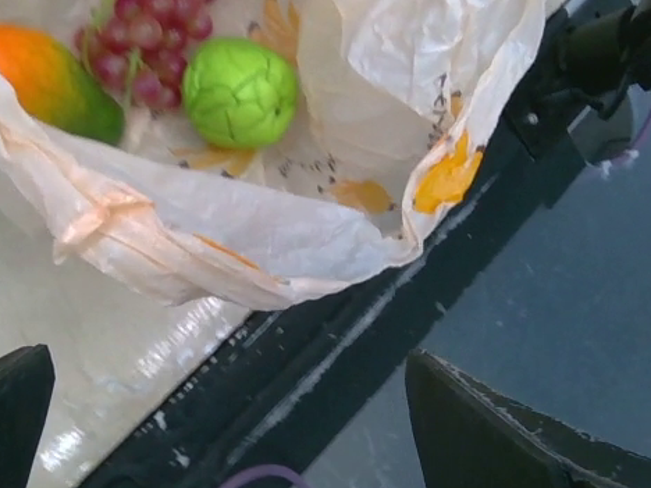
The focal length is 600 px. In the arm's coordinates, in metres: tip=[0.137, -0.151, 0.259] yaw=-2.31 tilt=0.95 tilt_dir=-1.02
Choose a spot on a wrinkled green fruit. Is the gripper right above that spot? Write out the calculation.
Wrinkled green fruit: pixel (238, 78)
Where the gripper would land: (99, 318)
Error right in the picture ≈ 0.067 m
Error up in the picture ≈ 0.139 m
Picture right, in the arm's axes = (cos(yaw), sin(yaw)) = (cos(-2.31), sin(-2.31)) = (-0.674, -0.739)
Picture up, in the arm's axes = (-sin(yaw), cos(yaw)) = (0.739, -0.674)
Move = error right × picture right + error up × picture up = 0.067 × (-0.674, -0.739) + 0.139 × (0.739, -0.674) = (0.058, -0.143) m
Goal = tip + move = (0.137, -0.151) + (0.058, -0.143) = (0.195, -0.294) m
Distance to move = √(0.058² + (-0.143)²) = 0.154 m
Lined up (within 0.02 m)? 0.154 ≥ 0.02, so no
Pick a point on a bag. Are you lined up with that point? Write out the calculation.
Bag: pixel (398, 6)
Where the gripper would land: (99, 318)
Error right in the picture ≈ 0.124 m
Error up in the picture ≈ 0.161 m
Picture right, in the arm's axes = (cos(yaw), sin(yaw)) = (cos(-2.31), sin(-2.31)) = (-0.674, -0.739)
Picture up, in the arm's axes = (-sin(yaw), cos(yaw)) = (0.739, -0.674)
Move = error right × picture right + error up × picture up = 0.124 × (-0.674, -0.739) + 0.161 × (0.739, -0.674) = (0.035, -0.200) m
Goal = tip + move = (0.137, -0.151) + (0.035, -0.200) = (0.172, -0.351) m
Distance to move = √(0.035² + (-0.200)²) = 0.203 m
Lined up (within 0.02 m)? 0.203 ≥ 0.02, so no
